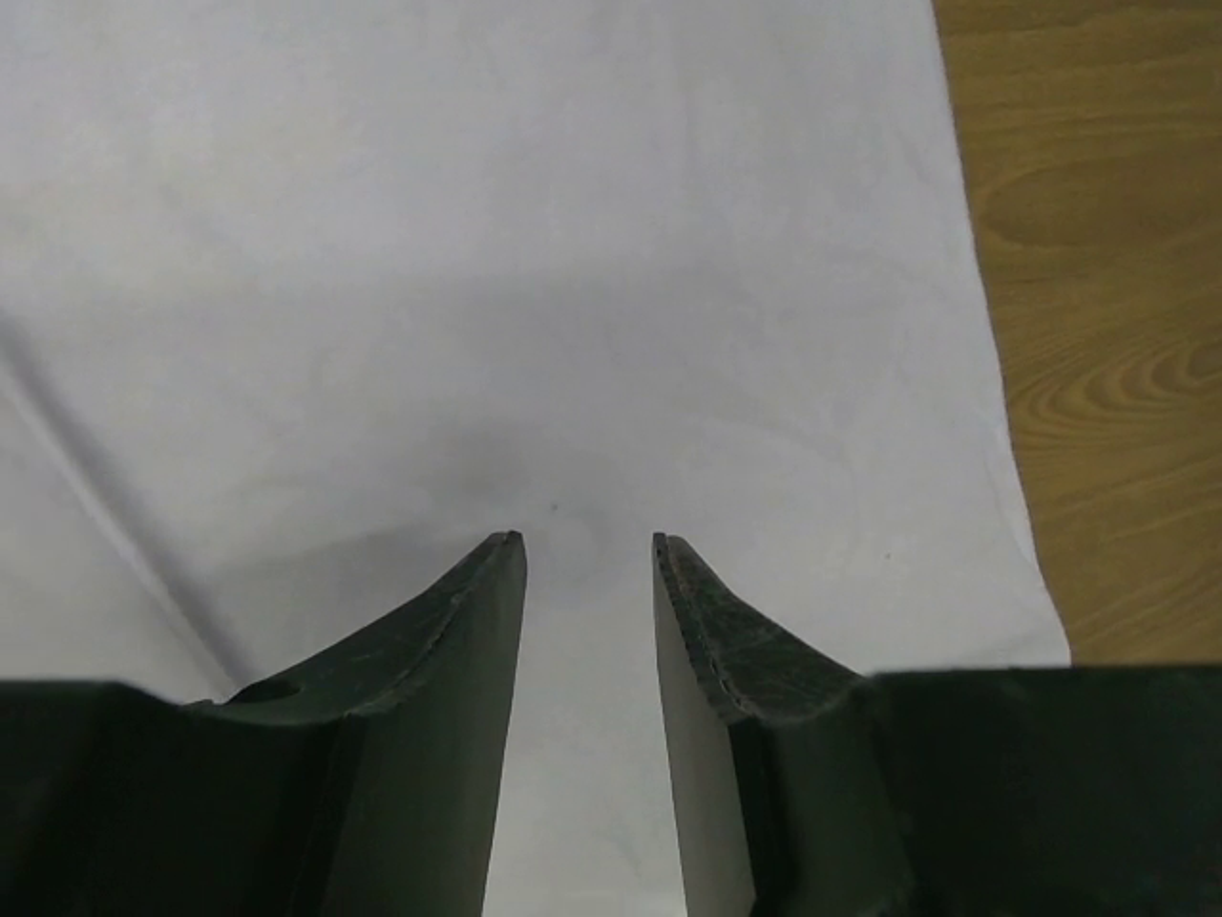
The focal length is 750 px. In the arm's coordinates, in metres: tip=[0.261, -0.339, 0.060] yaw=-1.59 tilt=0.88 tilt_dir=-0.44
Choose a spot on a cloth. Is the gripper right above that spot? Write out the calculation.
Cloth: at (379, 281)
Where the gripper would land: (513, 516)
Offset right in the image ≈ -0.032 m
Offset up in the image ≈ 0.056 m
Image right, in the arm's axes = (cos(yaw), sin(yaw)) = (cos(-1.59), sin(-1.59)) = (-0.019, -1.000)
Image up, in the arm's axes = (-sin(yaw), cos(yaw)) = (1.000, -0.019)
Move = offset right × image right + offset up × image up = -0.032 × (-0.019, -1.000) + 0.056 × (1.000, -0.019) = (0.057, 0.031) m
Goal = tip + move = (0.261, -0.339) + (0.057, 0.031) = (0.318, -0.308) m
Distance to move = √(0.057² + 0.031²) = 0.065 m
Lined up (within 0.02 m)? 0.065 ≥ 0.02, so no
